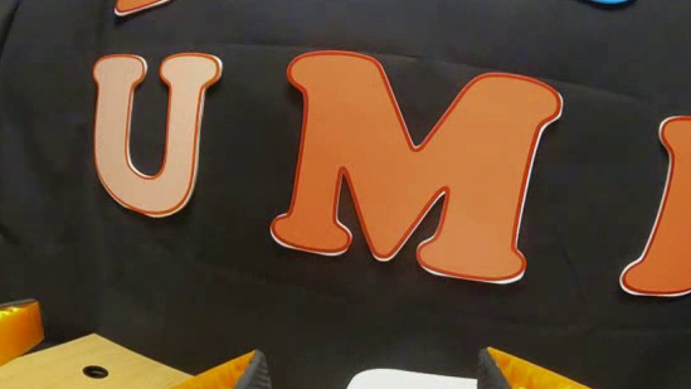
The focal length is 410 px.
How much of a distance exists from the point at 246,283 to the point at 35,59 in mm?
639

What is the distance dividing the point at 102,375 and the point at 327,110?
62.4cm

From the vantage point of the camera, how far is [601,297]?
453mm

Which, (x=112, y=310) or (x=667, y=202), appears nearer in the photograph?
(x=667, y=202)

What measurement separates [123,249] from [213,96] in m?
0.341

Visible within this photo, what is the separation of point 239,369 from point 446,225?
39.1cm

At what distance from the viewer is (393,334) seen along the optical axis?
527mm

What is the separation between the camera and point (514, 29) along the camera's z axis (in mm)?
451

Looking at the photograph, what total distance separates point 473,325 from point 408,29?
45.8 cm

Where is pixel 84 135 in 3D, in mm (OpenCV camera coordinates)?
(-493, -121, 636)

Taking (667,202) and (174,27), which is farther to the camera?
(174,27)

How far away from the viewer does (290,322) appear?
21.89 inches

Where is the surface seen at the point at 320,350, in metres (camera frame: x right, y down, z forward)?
(-0.039, 0.260, 0.550)

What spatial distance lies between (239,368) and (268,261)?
1.385 ft

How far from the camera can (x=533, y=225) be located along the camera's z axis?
1.536 feet

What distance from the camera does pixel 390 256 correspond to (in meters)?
0.509

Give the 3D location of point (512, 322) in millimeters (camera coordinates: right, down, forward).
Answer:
(225, 200, 489)

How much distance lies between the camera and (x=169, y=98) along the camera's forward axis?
0.572 meters

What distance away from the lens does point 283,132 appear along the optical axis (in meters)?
0.530

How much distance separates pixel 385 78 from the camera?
491mm

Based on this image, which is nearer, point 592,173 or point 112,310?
point 592,173
